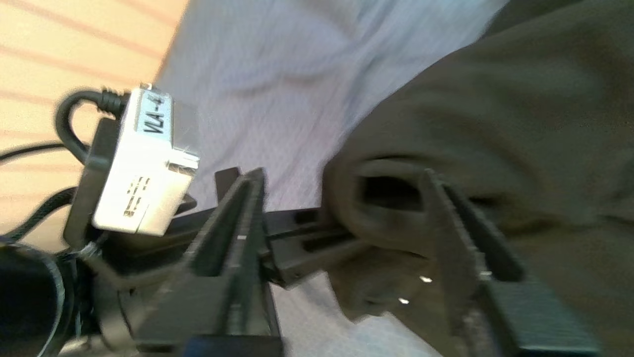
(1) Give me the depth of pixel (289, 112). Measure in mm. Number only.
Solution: 293
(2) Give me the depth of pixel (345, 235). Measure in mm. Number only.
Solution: 178
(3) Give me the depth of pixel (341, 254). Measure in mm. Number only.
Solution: 176
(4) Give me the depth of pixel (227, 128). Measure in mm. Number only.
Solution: 333
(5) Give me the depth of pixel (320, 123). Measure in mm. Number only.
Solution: 276
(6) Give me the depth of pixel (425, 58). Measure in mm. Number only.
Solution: 237
